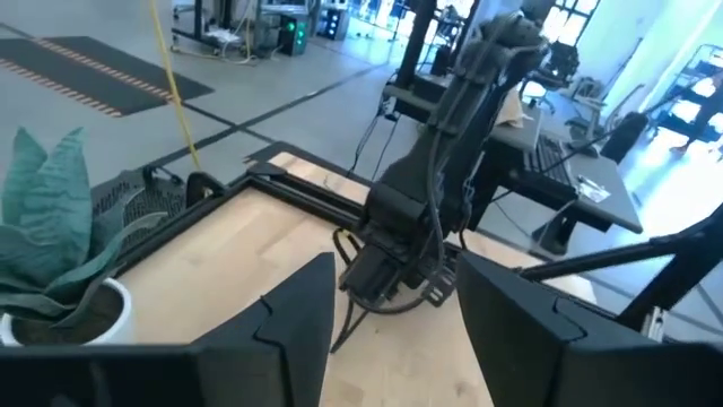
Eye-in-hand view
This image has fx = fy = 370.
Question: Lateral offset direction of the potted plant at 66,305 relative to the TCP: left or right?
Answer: left

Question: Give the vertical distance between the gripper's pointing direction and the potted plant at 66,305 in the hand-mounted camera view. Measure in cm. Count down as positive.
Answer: 12.8

